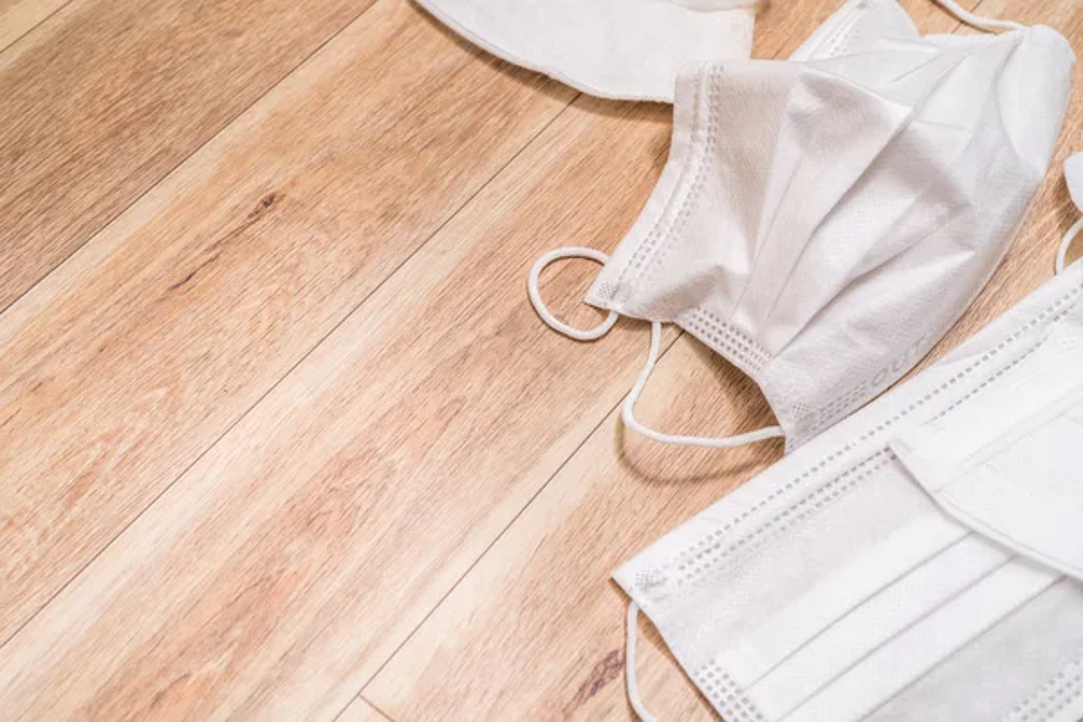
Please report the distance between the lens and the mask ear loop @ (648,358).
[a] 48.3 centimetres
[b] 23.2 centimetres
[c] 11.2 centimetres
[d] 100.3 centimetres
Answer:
a
